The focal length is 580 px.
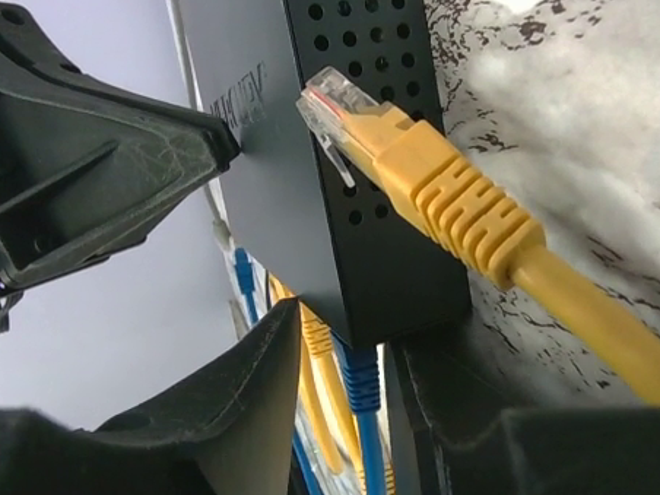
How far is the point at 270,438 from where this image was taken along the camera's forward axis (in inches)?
3.94

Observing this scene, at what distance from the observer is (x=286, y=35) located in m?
0.094

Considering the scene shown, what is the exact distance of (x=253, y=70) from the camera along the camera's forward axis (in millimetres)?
125

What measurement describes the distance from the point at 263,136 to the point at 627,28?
87 millimetres

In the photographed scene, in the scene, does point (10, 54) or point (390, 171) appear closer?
point (390, 171)

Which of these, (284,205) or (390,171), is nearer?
(390,171)

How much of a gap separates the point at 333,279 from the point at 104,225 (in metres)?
0.111

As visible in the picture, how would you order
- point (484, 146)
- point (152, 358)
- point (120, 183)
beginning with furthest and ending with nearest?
point (152, 358) > point (120, 183) > point (484, 146)

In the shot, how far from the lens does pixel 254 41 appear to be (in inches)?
4.59

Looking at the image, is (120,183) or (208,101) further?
(208,101)

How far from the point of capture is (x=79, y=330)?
2.294 feet

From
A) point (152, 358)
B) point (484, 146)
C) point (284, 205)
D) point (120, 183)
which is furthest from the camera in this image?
point (152, 358)

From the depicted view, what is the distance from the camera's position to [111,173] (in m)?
0.182

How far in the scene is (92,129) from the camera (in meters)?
0.179

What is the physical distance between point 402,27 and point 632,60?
1.87 inches

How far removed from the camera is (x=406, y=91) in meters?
0.099

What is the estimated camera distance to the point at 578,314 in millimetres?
61

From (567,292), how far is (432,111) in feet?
0.162

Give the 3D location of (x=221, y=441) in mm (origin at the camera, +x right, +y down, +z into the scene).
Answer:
(-13, 23, 69)

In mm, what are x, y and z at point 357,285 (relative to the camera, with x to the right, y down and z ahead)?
(5, 7, 102)

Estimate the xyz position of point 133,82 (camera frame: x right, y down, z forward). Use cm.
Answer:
(-21.1, -17.8, 62.6)

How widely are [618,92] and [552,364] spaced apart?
4.4 cm

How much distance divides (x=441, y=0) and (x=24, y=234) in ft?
0.522
